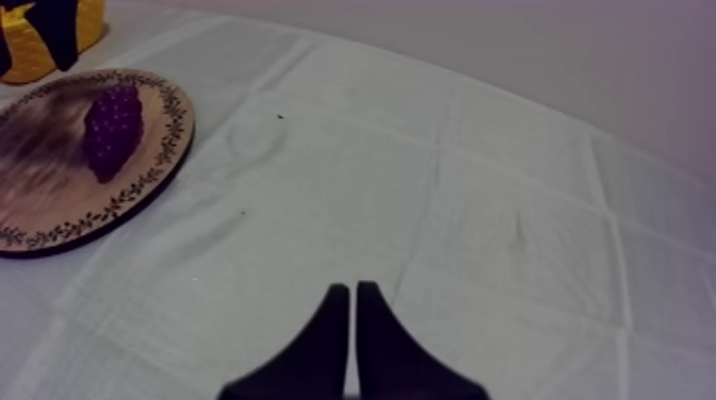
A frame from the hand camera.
Query: how far the point at (270, 55) from the grapes located at (112, 129)
Round it. Tell me briefly.
Result: They're about 27 cm apart.
Query: Let me know the depth of the point at (424, 171). Round it. Tell me briefly.
Result: Roughly 41 cm from the viewpoint.
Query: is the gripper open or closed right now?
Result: the gripper looks closed, or very nearly.
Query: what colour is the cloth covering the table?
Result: white
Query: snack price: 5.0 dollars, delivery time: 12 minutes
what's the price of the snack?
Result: 5.0 dollars
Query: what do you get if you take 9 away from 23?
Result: 14
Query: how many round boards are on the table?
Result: just one
